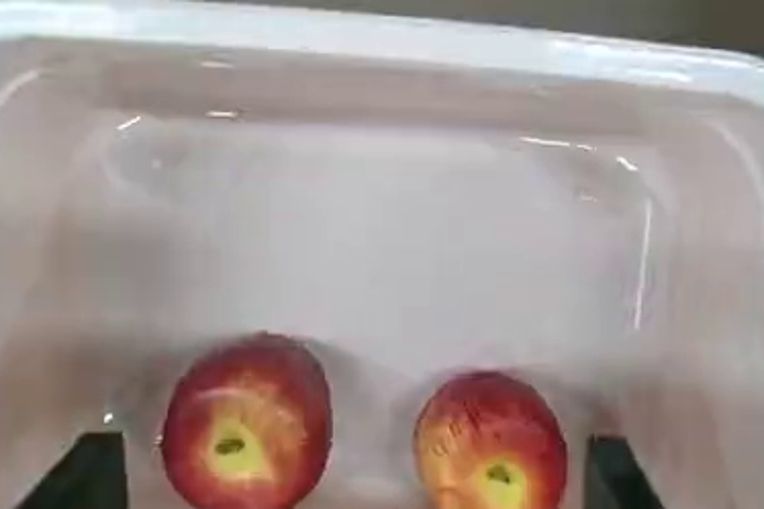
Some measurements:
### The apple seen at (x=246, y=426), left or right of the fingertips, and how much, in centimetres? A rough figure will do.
6cm left, approximately.

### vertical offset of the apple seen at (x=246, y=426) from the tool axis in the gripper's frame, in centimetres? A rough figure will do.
The gripper should go 7cm down.

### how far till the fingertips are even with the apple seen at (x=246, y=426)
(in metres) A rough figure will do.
0.16m.

